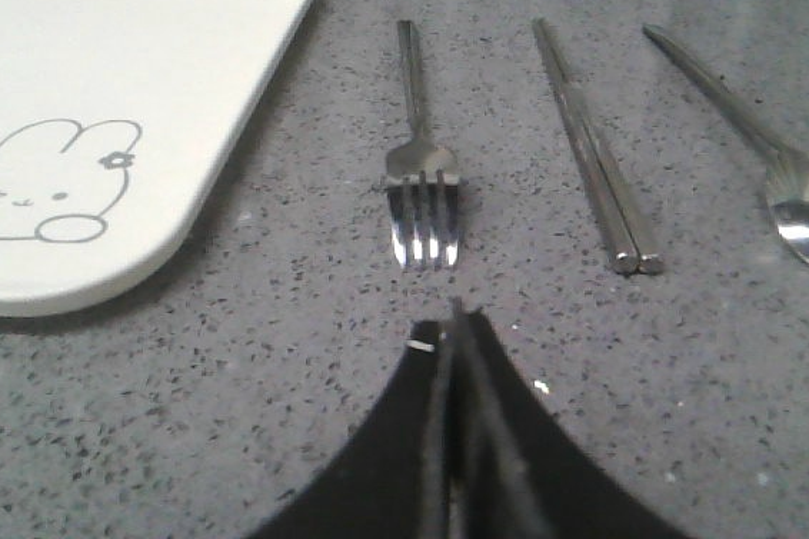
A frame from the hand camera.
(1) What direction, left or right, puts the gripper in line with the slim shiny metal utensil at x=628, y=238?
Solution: right
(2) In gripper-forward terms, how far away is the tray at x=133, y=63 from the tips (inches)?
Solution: 8.2 inches
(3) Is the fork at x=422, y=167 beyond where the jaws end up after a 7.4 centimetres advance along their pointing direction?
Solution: yes
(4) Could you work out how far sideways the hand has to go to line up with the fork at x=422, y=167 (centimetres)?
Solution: left 1.0 centimetres
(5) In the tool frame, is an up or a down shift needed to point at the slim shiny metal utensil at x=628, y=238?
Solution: down
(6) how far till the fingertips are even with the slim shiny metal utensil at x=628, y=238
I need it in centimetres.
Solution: 9.7 centimetres
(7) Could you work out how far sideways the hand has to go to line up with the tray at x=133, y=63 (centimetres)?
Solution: left 13.9 centimetres
